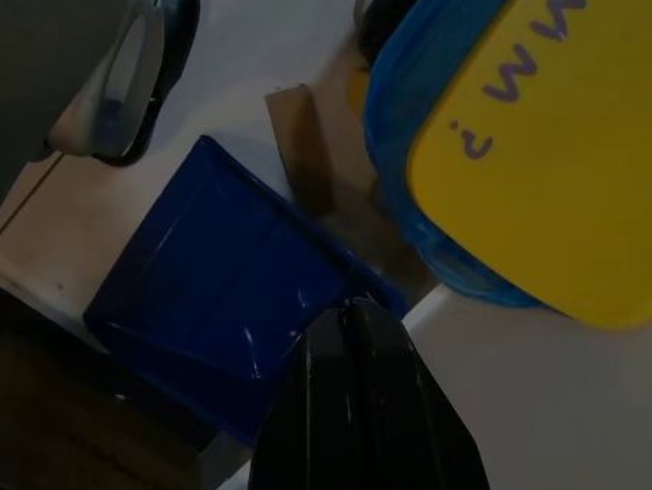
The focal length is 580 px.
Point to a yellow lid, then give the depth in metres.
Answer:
(585, 98), 0.373 metres

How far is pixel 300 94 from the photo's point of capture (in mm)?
642

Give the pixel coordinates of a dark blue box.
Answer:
[226,287]

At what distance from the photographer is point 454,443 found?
0.073 metres

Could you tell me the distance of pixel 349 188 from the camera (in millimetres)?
701

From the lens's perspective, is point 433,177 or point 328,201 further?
point 328,201

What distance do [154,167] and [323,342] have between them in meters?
0.600

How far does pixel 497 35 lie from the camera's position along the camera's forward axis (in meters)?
0.349

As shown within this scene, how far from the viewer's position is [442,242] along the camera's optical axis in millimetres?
431

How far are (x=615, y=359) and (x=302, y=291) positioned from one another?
0.388 meters

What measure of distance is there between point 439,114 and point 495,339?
27.7 cm

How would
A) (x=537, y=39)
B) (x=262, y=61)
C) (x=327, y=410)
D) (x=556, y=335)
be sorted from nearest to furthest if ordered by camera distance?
(x=327, y=410) → (x=537, y=39) → (x=556, y=335) → (x=262, y=61)

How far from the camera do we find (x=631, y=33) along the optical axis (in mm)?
359

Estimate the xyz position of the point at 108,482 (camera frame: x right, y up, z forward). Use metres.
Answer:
(-0.245, -0.265, 0.653)

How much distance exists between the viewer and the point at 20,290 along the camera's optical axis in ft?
2.237

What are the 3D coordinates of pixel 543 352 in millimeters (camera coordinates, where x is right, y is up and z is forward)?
(185, -91, 514)

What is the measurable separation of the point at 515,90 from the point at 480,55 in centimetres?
3.3

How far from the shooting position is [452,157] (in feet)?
1.232

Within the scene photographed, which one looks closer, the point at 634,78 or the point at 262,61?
the point at 634,78
